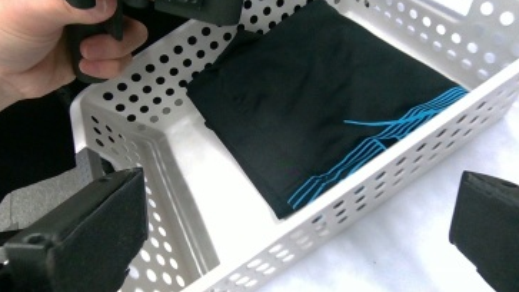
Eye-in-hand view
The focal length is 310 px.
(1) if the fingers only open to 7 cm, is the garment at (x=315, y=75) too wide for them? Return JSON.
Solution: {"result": true}
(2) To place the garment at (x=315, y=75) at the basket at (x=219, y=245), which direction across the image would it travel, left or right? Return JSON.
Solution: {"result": "left"}
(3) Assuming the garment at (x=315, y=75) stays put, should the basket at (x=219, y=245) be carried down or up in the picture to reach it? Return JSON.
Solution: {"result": "up"}
